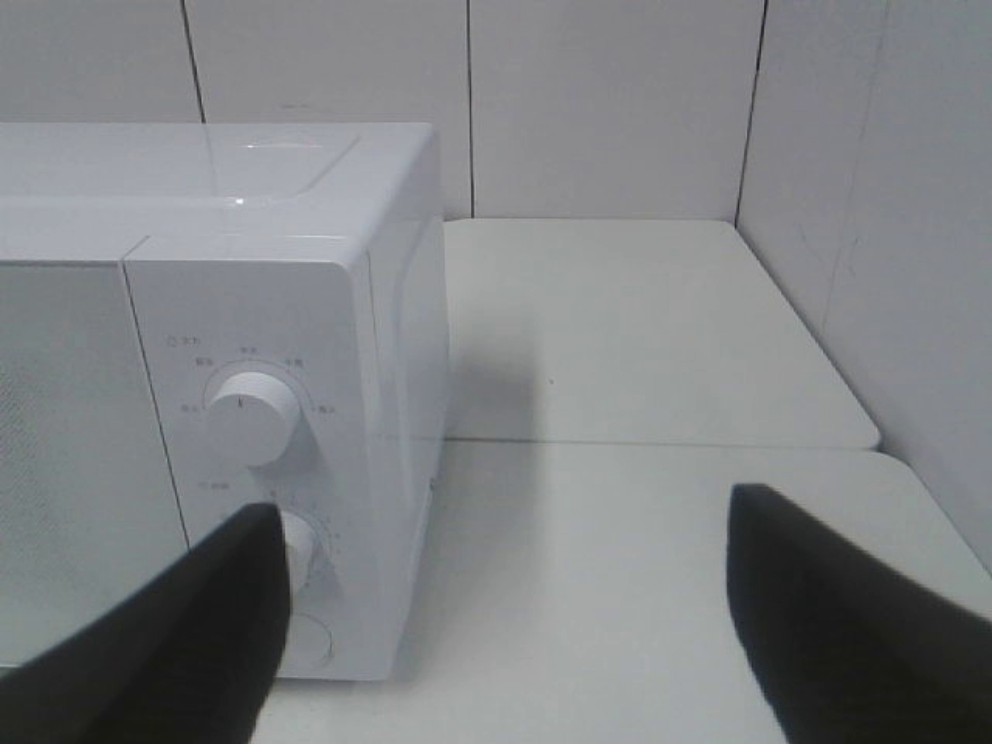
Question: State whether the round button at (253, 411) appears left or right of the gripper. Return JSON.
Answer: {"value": "left"}

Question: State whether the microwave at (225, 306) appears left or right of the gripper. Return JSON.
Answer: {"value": "left"}

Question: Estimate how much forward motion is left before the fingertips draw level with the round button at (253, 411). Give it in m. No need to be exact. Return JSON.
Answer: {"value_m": 0.19}

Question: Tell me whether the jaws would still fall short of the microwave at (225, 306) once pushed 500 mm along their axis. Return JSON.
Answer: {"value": false}

